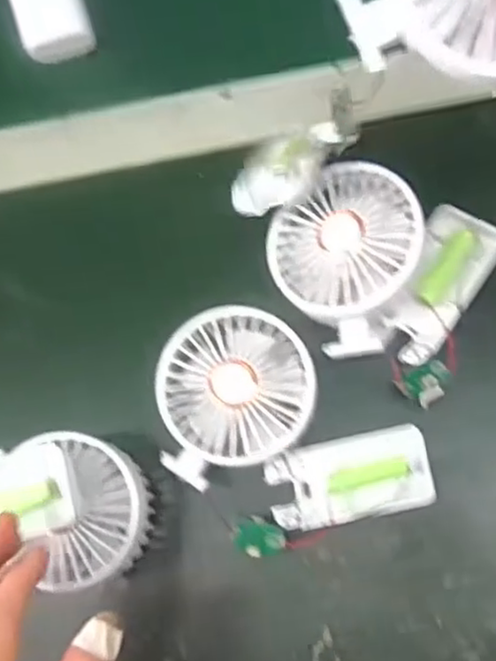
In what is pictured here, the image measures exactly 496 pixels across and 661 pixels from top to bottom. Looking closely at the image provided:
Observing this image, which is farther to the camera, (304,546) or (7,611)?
(304,546)

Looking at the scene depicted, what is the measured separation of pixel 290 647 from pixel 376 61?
30.2cm

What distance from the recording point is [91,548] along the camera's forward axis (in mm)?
373

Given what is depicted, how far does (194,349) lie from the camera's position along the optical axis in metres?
0.393

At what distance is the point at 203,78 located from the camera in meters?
0.662

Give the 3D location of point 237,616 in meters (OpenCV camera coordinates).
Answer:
(-0.008, 0.172, 0.387)

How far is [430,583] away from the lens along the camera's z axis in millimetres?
367

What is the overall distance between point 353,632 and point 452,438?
0.129m

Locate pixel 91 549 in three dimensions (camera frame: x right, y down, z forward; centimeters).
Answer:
(-8.6, 12.2, 37.3)

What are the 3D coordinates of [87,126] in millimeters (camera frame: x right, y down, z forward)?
(-101, -127, 505)

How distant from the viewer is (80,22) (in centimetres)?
51.9

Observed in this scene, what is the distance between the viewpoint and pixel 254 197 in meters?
0.387

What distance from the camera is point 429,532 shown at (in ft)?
1.225

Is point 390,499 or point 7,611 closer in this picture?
point 7,611

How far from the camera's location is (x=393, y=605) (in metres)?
0.369

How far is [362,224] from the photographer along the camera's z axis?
14.94 inches

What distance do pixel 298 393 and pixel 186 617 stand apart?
154 millimetres

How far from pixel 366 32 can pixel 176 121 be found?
22.5 cm

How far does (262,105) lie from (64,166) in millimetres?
138

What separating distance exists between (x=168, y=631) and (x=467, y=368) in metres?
0.240
